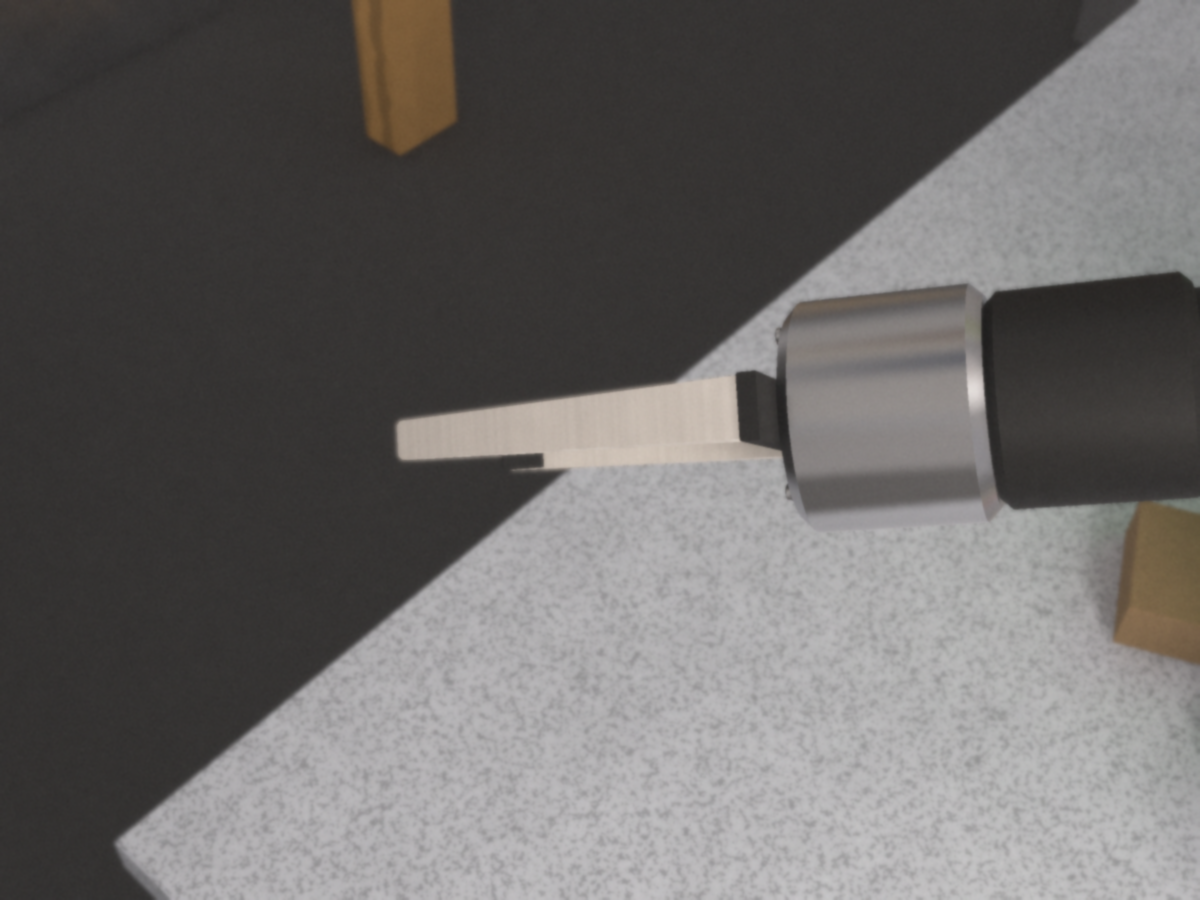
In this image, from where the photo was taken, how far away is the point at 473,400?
76.21 inches

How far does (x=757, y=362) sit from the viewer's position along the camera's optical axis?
971 millimetres

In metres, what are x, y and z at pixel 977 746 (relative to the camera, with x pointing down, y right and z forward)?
(0.152, 0.194, 0.785)

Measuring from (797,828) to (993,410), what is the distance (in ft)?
1.35

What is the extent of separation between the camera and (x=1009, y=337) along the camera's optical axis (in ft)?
1.29

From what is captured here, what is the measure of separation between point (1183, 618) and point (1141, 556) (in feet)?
0.14

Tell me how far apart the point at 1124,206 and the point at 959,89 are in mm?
1402

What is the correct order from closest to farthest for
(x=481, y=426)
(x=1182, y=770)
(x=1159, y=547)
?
(x=481, y=426)
(x=1182, y=770)
(x=1159, y=547)

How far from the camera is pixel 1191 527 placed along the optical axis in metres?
0.84

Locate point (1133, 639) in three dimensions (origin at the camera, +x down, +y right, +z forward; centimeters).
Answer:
(10.2, 28.7, 82.2)

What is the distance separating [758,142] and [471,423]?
1962 mm

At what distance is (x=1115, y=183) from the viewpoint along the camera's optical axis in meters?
1.10

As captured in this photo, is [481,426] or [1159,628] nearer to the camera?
[481,426]

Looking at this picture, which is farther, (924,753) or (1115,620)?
(1115,620)

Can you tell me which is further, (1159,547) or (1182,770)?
(1159,547)

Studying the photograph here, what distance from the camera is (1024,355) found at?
0.39 metres

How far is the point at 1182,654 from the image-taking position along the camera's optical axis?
81.9cm

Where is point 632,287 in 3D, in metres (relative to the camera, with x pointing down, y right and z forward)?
(-0.222, 0.044, 2.085)

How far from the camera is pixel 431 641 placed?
0.82m

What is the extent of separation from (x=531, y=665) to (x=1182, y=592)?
34.9 centimetres

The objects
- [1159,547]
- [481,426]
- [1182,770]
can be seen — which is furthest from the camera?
[1159,547]

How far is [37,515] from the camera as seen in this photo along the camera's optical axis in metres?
1.80

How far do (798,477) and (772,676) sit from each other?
1.381ft
